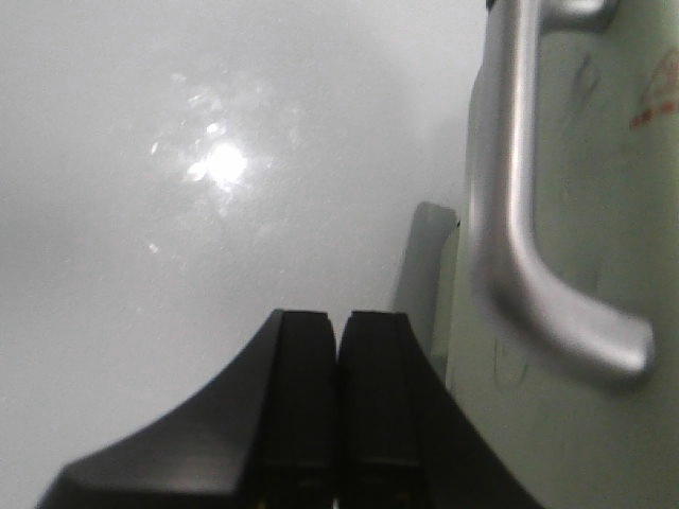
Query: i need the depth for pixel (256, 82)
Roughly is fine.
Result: Around 39 cm
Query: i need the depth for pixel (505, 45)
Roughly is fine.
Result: Around 13 cm
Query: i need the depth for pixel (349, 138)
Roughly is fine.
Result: Around 39 cm
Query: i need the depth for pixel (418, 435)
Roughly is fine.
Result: Around 8 cm
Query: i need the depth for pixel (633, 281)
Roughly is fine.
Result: Around 12 cm
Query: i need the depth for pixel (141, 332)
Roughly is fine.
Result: Around 30 cm
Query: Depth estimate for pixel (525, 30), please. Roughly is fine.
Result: Around 13 cm
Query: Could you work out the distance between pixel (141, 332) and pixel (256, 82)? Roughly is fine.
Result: Around 20 cm
